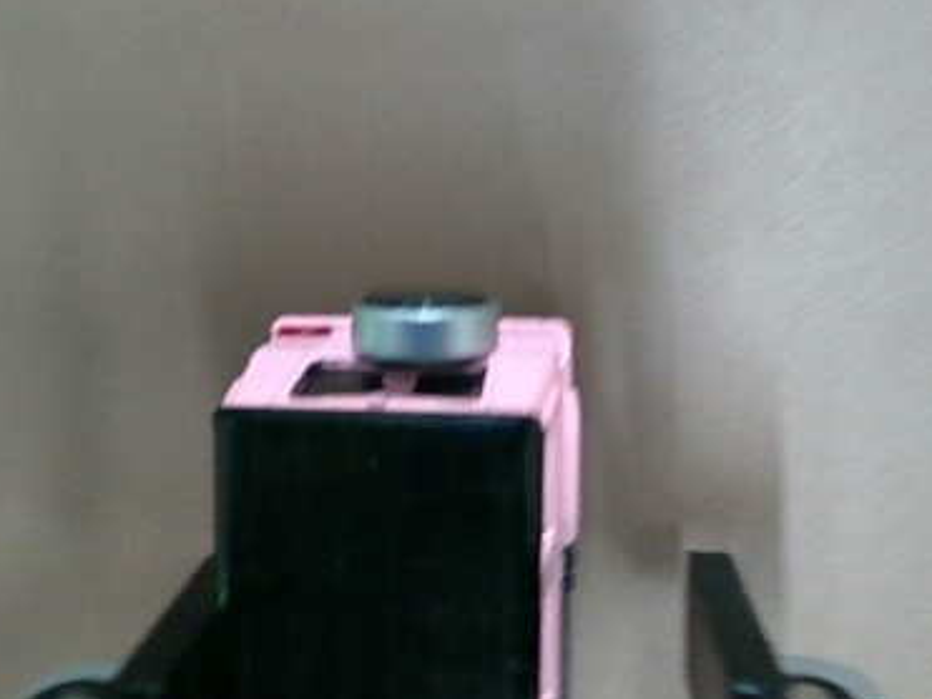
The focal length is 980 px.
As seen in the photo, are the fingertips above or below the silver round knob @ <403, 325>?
below
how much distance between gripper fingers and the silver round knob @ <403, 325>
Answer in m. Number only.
0.065
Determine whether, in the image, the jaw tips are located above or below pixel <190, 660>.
above
